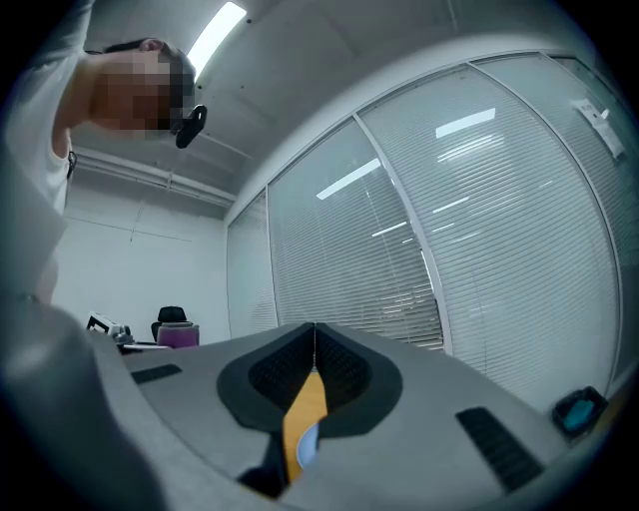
Pixel (x=223, y=187) lies at roughly 2388 mm from the camera.
Seen from the camera, of pixel (x=271, y=202) and pixel (x=312, y=197) the further one is pixel (x=271, y=202).
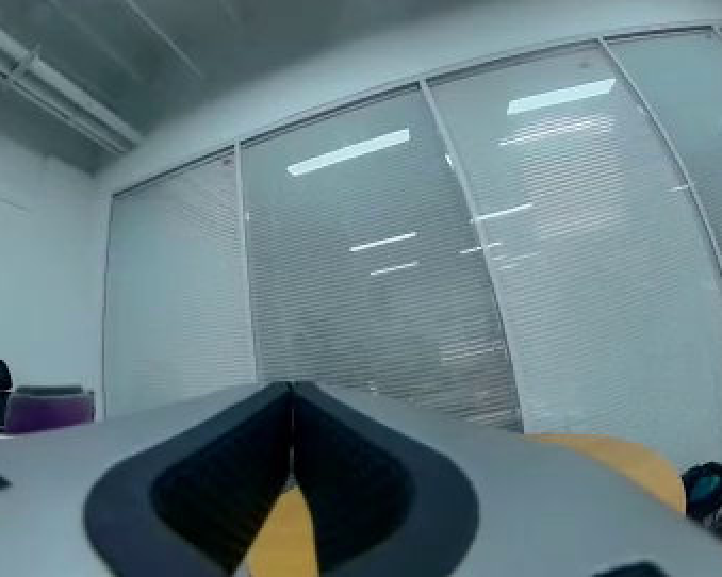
Pixel (x=507, y=188) lies at roughly 1332 mm from the camera.
Seen from the camera, of pixel (x=380, y=167) and pixel (x=245, y=33) the further one is pixel (x=245, y=33).
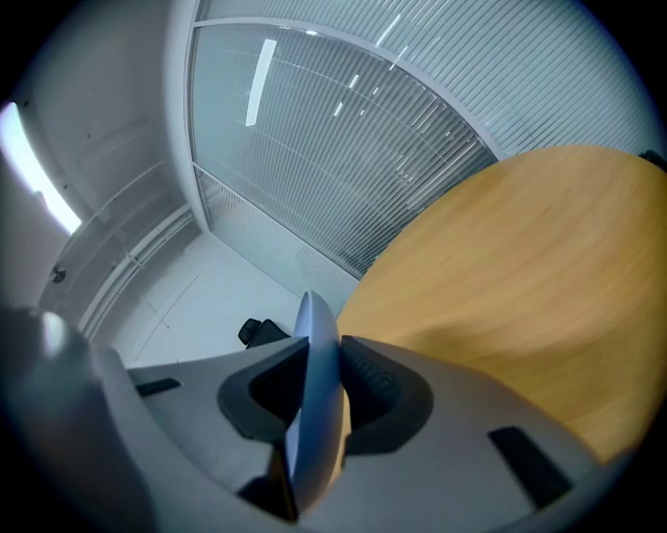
Pixel (x=289, y=135) lies at roughly 626 mm from the camera.
Seen from the camera, of pixel (x=278, y=223) and pixel (x=279, y=120) the further one is pixel (x=278, y=223).
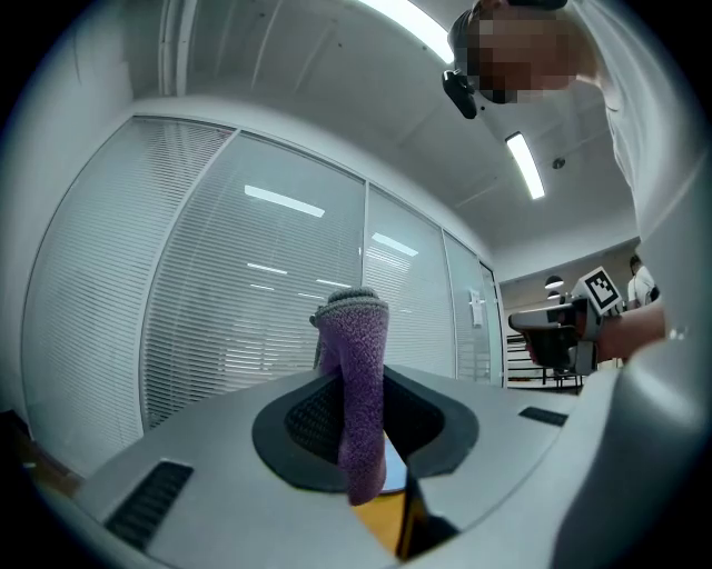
Pixel (x=491, y=203) lies at roughly 2584 mm from the camera.
Seen from the camera, of pixel (x=310, y=172) and pixel (x=439, y=299) the further one is pixel (x=439, y=299).
